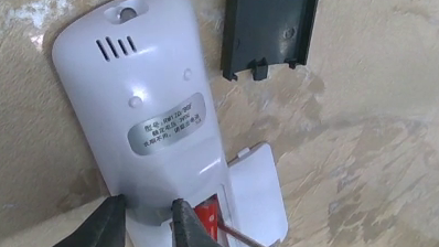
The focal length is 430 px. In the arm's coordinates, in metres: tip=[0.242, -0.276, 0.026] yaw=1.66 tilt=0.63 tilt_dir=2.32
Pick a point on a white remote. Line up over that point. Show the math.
White remote: pixel (142, 102)
Spot straight below the gripper: (147, 208)
Offset right in the image ≈ -0.003 m
Offset up in the image ≈ 0.041 m
Image right, in the arm's axes = (cos(yaw), sin(yaw)) = (cos(1.66), sin(1.66)) = (-0.089, 0.996)
Image up, in the arm's axes = (-sin(yaw), cos(yaw)) = (-0.996, -0.089)
Move = offset right × image right + offset up × image up = -0.003 × (-0.089, 0.996) + 0.041 × (-0.996, -0.089) = (-0.041, -0.007) m
New position = tip + move = (0.242, -0.276) + (-0.041, -0.007) = (0.201, -0.283) m
Distance to move = √((-0.041)² + (-0.007)²) = 0.042 m
Lined up before the move (within 0.02 m)? 0.042 ≥ 0.02, so no
